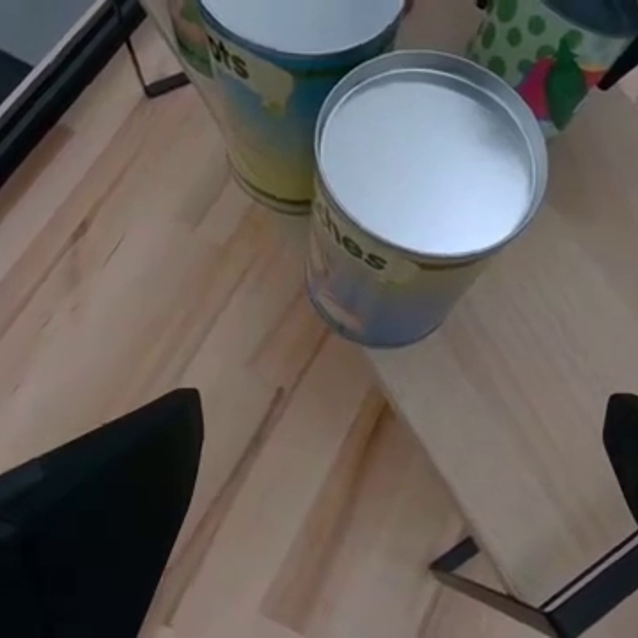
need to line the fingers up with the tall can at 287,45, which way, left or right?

For the tall can at 287,45, it's left.

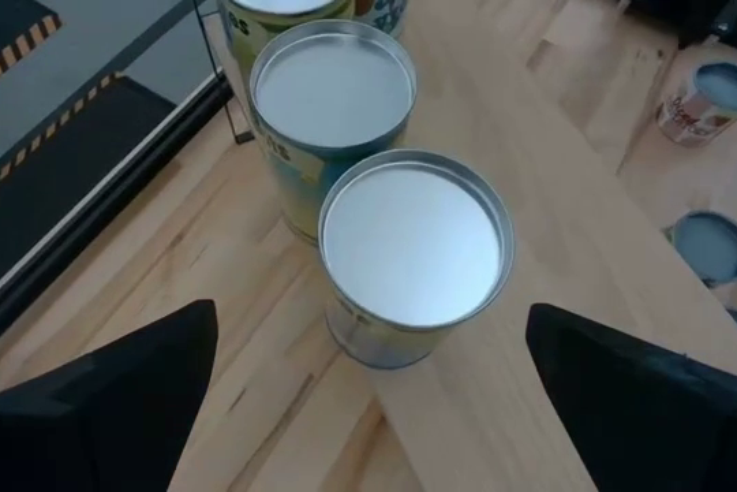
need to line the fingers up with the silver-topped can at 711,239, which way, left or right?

For the silver-topped can at 711,239, it's right.

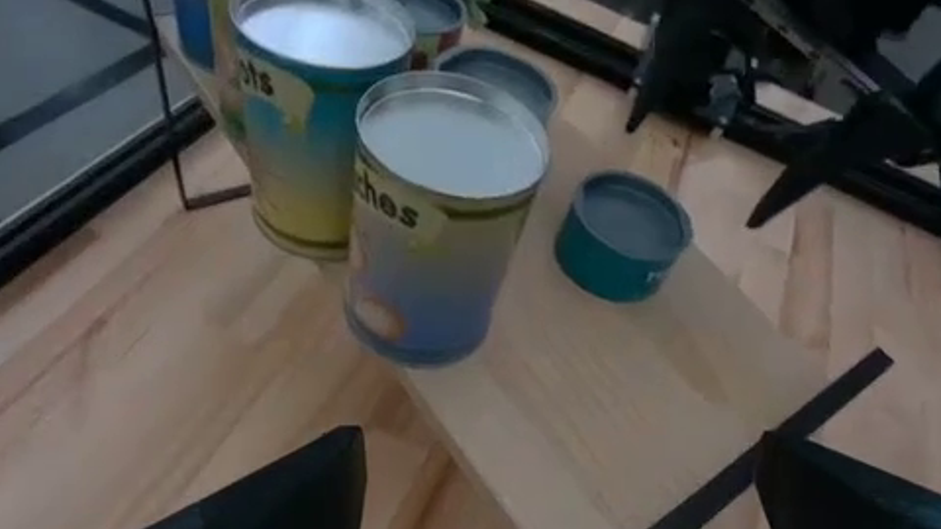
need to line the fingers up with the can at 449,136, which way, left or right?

For the can at 449,136, it's left.

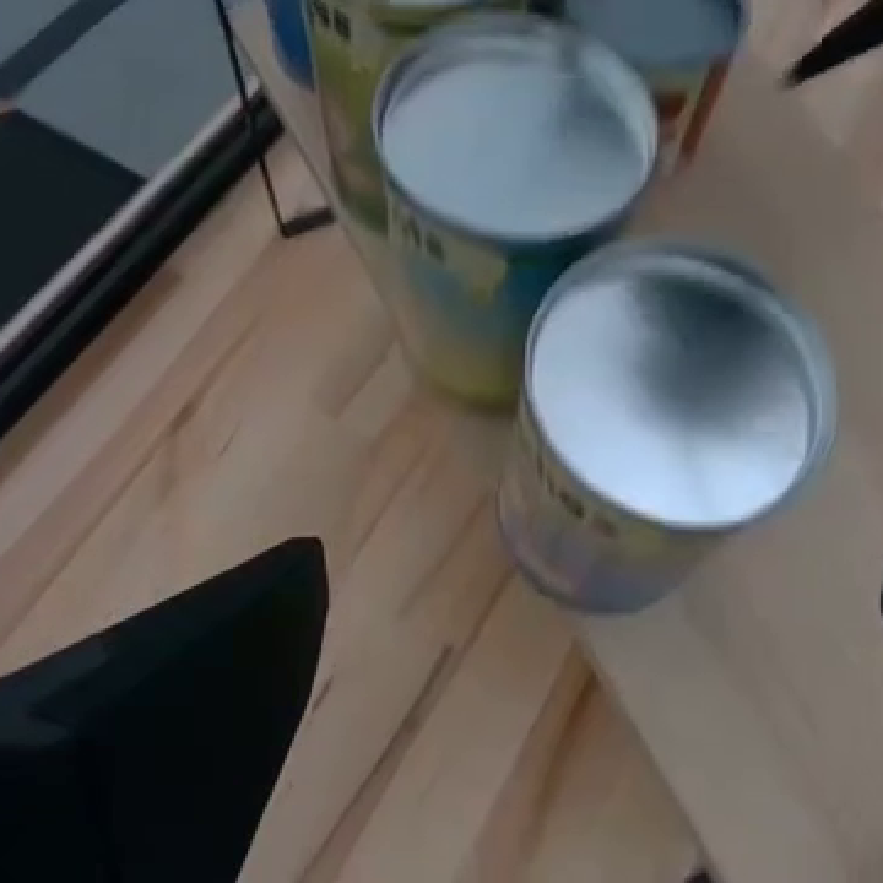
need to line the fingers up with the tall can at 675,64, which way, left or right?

For the tall can at 675,64, it's right.

